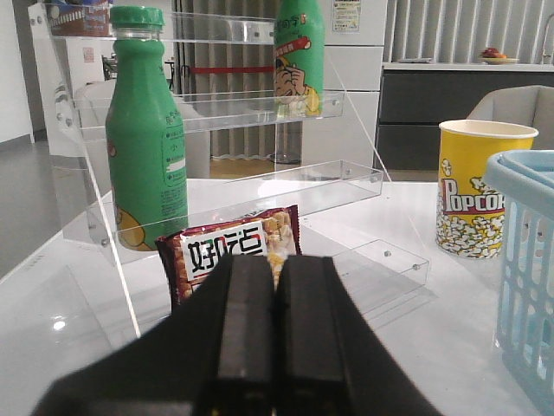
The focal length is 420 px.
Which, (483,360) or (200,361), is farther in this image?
(483,360)

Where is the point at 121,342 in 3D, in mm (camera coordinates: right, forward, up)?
(-153, 419, -151)

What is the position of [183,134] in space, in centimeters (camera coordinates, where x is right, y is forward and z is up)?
(-8.5, 38.4, 4.9)

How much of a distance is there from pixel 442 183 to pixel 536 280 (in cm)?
27.3

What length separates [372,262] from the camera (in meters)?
0.585

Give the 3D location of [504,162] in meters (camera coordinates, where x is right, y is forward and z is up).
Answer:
(0.188, 0.356, 0.022)

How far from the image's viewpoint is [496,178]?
34.4 centimetres

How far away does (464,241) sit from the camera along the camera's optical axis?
0.590 m

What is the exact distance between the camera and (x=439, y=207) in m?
0.617

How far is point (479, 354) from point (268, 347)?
40.7cm

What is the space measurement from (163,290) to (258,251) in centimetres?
18.2

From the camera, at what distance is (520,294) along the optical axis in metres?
0.358

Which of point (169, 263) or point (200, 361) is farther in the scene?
point (169, 263)

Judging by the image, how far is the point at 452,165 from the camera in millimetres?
571

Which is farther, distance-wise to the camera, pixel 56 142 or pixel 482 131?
pixel 482 131

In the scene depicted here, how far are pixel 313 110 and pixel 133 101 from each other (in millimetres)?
258

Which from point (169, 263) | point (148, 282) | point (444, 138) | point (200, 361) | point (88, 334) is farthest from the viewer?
point (444, 138)

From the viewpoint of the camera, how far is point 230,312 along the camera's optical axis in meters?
0.084

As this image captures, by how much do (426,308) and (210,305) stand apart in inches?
17.79

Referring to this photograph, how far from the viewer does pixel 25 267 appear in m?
0.554

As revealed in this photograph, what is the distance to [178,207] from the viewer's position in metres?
0.387

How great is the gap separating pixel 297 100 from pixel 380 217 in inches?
12.24

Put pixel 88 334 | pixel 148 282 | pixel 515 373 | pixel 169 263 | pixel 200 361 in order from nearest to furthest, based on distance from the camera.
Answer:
1. pixel 200 361
2. pixel 169 263
3. pixel 515 373
4. pixel 88 334
5. pixel 148 282
